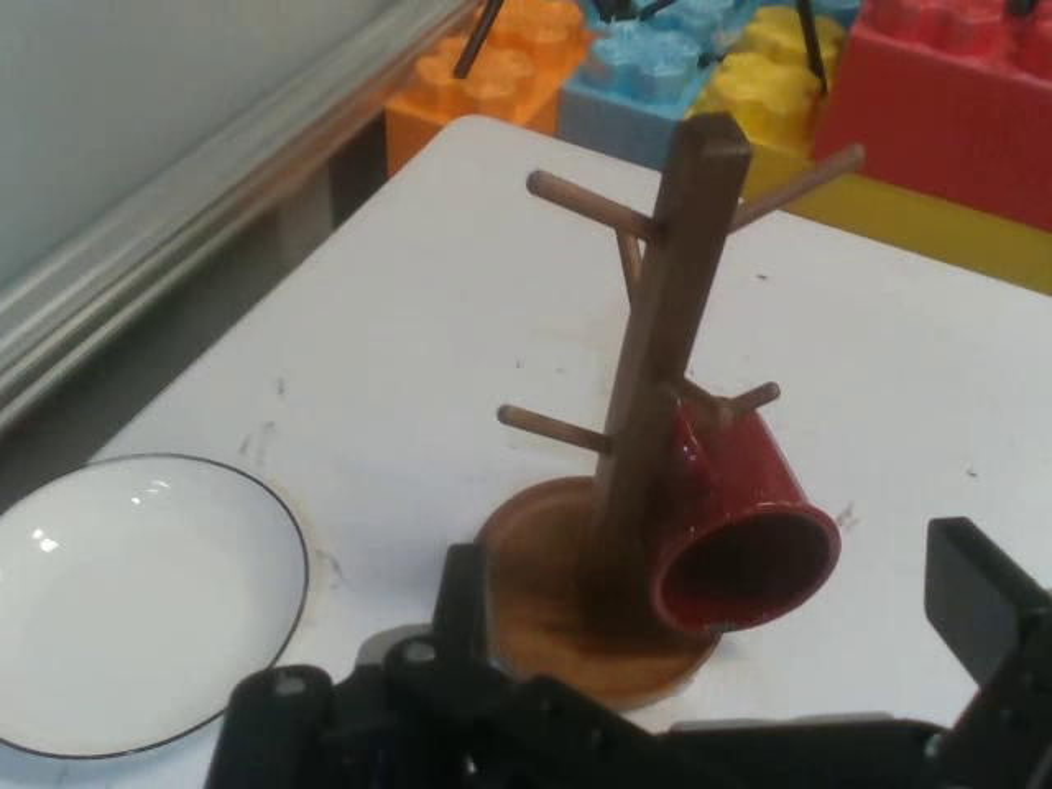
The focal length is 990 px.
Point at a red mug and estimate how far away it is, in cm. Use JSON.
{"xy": [740, 543], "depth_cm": 55.9}
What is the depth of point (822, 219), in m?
1.136
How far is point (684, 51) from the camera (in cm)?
117.1
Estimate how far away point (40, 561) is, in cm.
53.7
